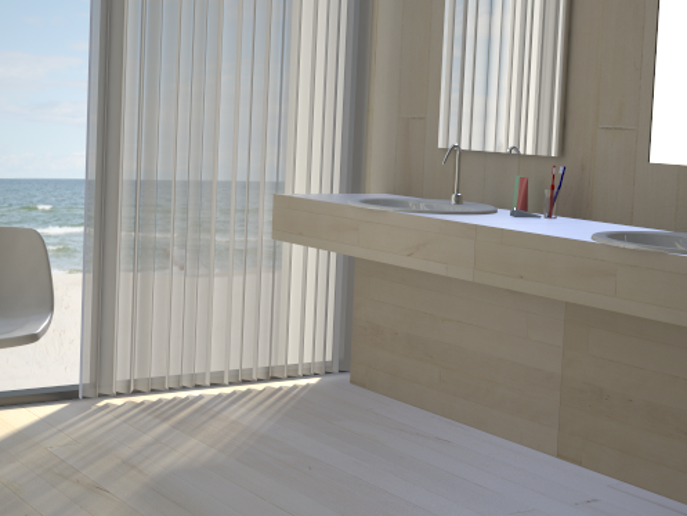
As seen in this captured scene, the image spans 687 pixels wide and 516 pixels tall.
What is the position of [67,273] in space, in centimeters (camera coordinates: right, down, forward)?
(-328, 18, 1462)

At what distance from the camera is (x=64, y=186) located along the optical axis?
47.5 feet

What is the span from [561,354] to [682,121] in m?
0.85

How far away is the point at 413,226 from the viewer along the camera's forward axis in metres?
3.97

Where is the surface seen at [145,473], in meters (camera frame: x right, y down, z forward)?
(-0.59, 0.64, 3.68)

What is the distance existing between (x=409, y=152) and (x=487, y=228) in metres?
1.24

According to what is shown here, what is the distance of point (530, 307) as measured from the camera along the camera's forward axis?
162 inches

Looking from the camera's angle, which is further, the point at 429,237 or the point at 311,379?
the point at 311,379

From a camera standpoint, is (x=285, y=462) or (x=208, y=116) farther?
(x=208, y=116)

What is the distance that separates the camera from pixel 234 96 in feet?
15.2

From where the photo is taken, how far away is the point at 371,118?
200 inches

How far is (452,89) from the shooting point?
458 centimetres

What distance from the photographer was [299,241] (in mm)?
4556

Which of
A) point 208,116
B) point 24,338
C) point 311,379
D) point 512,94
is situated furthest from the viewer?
point 311,379

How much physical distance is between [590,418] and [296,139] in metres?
1.64

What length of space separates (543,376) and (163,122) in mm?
1665

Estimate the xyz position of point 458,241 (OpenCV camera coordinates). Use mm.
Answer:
(356, -52, 3786)

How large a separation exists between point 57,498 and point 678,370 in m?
1.81

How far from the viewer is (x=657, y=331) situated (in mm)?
3648

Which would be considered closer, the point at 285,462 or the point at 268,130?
the point at 285,462

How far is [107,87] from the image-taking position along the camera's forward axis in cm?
440

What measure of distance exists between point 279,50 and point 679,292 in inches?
85.4

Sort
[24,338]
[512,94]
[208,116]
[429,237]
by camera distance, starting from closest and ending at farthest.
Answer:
[24,338] → [429,237] → [512,94] → [208,116]
